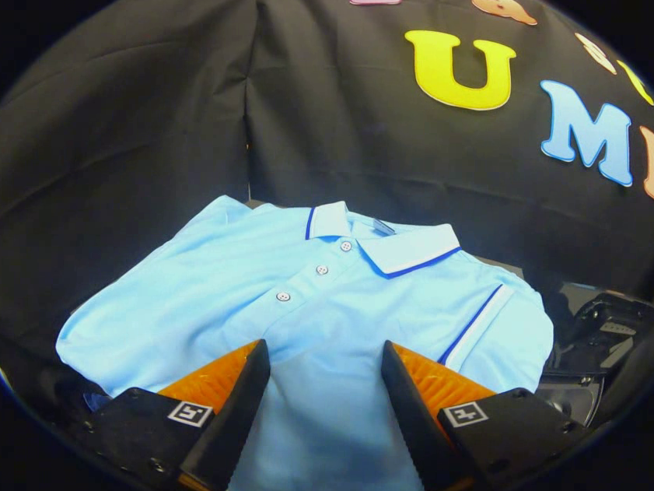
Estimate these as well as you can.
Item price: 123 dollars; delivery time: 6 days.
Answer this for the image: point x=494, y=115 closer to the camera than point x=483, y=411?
nope
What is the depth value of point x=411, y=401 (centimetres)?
8.0 centimeters
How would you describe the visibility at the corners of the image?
The corners of the image are darkened, fading to black.
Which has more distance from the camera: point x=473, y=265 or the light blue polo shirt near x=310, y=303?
point x=473, y=265
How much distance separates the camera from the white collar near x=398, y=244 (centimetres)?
24.3 centimeters
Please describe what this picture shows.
A garment with a buttoned front lies between the two orange-padded jaws of a gripper, with colourful cut-out letters on a dark backdrop behind it.
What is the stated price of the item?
The stated price of the item is 123 dollars.
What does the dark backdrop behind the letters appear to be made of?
Black fabric
